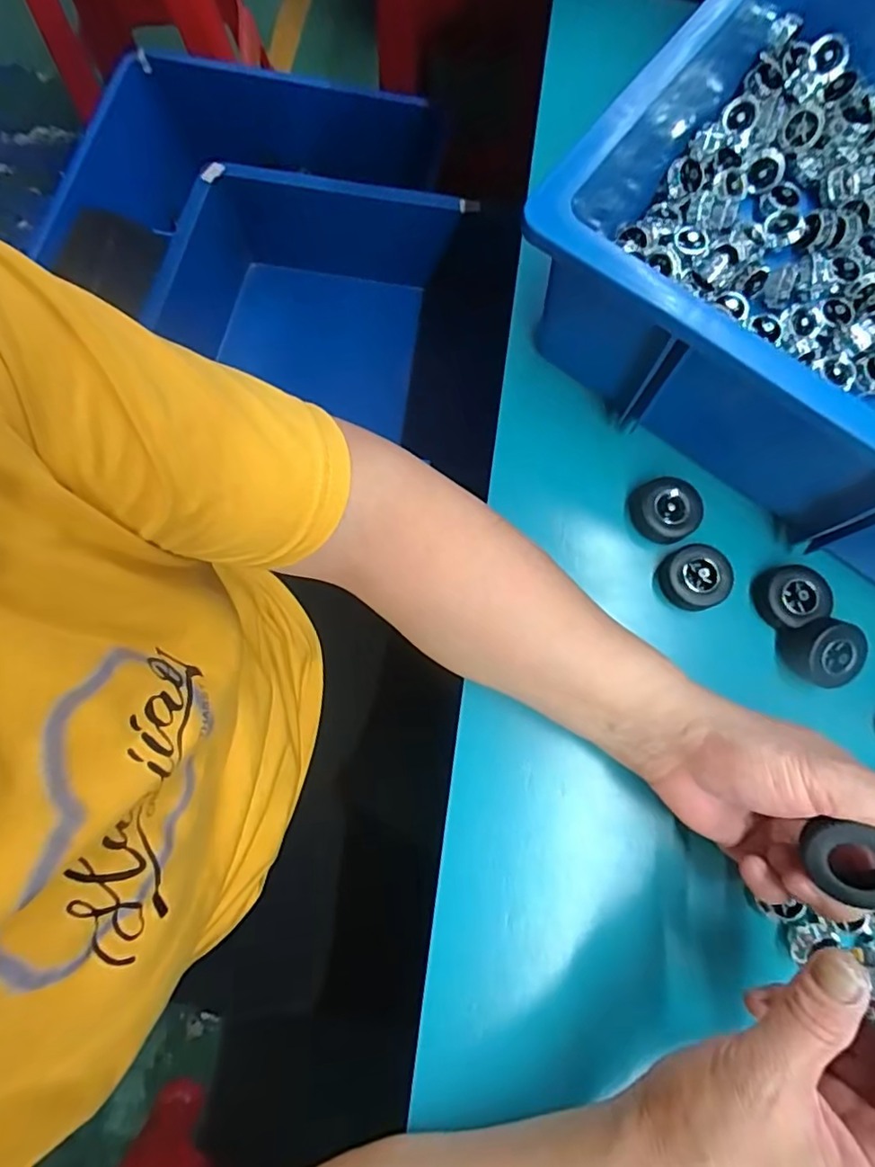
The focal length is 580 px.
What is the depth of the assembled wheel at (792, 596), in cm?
33.8
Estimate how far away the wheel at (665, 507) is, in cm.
34.9
